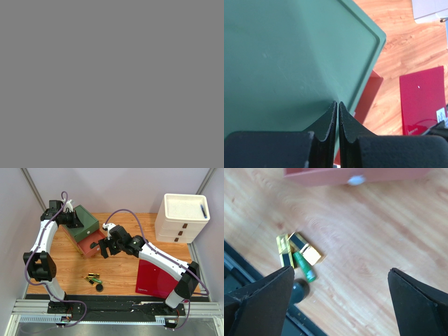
(1) How far is the dark round compact at pixel column 299, row 291 beyond where the jaws currently end, along the gripper axis in m?
Solution: 0.080 m.
(2) Is the green tube at pixel column 304, row 267 located at the right of the gripper, in this picture?
Solution: No.
(3) how far do the fingers have to go forward to get to the green tube at pixel column 304, row 267
I need it in m.
Solution: 0.121 m.
(4) how far left or right do the fingers have to go to be in line with the dark round compact at pixel column 299, row 291
I need it in m.
Solution: Left: 0.079 m.
